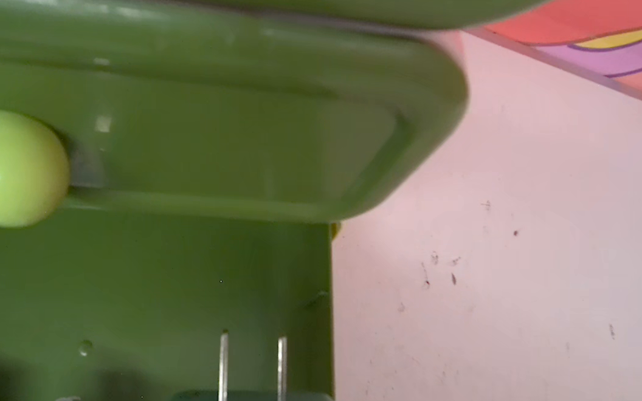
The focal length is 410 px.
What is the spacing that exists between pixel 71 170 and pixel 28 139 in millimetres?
15

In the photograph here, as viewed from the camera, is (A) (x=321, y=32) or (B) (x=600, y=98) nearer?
(A) (x=321, y=32)

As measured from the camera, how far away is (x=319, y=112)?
83 millimetres

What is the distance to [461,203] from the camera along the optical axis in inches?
10.49

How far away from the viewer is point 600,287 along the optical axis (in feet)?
0.89

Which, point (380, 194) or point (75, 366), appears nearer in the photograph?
point (380, 194)

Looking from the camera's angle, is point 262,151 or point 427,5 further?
point 262,151

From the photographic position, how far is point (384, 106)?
0.274ft

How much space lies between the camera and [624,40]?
14.39 inches

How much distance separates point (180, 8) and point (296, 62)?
0.02 meters

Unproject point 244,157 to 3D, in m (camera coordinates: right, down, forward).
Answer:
(-0.018, -0.009, 0.093)

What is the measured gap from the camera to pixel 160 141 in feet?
0.28

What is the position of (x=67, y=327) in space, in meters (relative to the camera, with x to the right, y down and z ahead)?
(-0.112, 0.052, 0.162)

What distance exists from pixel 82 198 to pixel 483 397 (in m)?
0.21

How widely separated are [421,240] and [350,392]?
93 mm

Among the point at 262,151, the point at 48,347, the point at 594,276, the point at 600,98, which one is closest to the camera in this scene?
the point at 262,151

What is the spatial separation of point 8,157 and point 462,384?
21.7 cm

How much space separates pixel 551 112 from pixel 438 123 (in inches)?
11.08

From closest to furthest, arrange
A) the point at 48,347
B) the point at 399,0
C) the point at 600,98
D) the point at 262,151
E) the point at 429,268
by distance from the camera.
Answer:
the point at 399,0
the point at 262,151
the point at 48,347
the point at 429,268
the point at 600,98

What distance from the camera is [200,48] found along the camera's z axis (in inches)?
2.61

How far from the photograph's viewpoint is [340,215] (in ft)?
0.39

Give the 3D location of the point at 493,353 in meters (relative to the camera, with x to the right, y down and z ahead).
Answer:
(0.091, 0.078, 0.229)

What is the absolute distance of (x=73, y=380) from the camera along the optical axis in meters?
0.15
